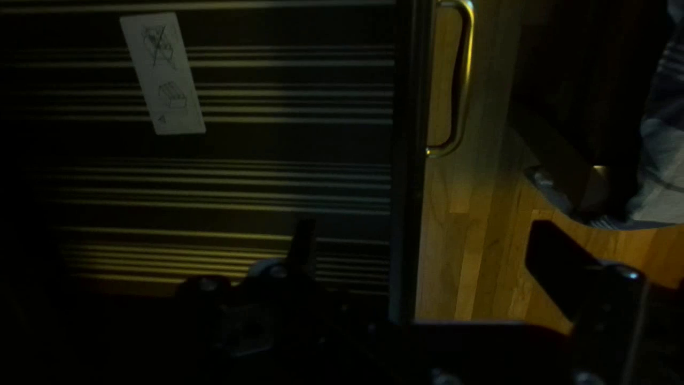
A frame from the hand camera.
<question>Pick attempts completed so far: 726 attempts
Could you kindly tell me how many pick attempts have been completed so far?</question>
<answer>So far, 726 attempts have been completed.</answer>
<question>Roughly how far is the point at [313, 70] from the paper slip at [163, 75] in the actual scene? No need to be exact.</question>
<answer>about 13 cm</answer>
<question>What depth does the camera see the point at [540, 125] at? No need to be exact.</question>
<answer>about 85 cm</answer>
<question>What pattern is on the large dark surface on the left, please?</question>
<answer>It has light stripes of varying thickness running across it.</answer>
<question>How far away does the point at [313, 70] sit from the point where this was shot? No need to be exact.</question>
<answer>about 31 cm</answer>
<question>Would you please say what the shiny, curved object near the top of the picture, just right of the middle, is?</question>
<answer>It is a metal handle.</answer>
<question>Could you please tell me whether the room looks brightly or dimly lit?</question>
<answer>It looks dimly lit, with much of the view in deep shadow.</answer>
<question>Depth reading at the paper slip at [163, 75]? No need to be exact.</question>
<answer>about 33 cm</answer>
